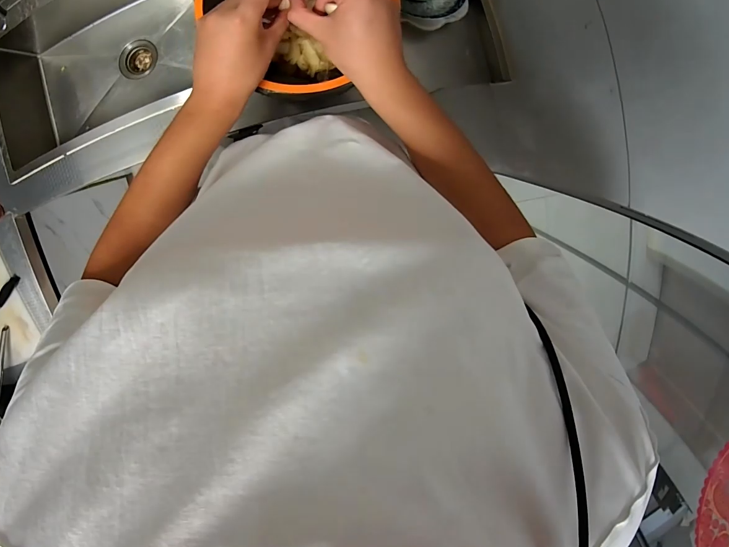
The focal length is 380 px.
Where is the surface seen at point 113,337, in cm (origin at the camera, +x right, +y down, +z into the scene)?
(-14.1, 3.7, 18.1)

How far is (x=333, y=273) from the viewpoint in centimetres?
23.3

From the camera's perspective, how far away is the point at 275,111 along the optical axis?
2.424ft

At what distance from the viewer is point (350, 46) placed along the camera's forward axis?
12.17 inches

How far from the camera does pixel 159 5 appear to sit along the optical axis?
698 mm

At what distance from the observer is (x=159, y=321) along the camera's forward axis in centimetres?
19.5

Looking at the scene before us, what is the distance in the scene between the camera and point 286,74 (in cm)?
45.4

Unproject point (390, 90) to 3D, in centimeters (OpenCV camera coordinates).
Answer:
(3.1, -17.0, 33.1)

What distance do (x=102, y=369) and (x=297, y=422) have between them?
115 millimetres

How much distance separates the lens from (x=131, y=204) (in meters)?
0.312

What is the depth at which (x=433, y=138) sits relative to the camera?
34.8 centimetres

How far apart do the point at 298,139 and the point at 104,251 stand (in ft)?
0.727

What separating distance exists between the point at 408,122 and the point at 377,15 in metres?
0.106

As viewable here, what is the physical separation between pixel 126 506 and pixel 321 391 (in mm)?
118

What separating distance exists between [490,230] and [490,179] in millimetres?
54

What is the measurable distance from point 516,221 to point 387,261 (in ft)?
0.711

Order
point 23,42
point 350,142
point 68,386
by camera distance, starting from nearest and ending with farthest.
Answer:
point 68,386 < point 350,142 < point 23,42

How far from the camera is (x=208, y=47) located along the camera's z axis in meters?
0.282

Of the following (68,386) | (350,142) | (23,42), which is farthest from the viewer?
(23,42)

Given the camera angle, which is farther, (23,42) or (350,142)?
(23,42)

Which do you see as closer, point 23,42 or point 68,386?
point 68,386

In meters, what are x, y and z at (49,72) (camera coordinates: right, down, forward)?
(-0.790, -0.558, 0.644)
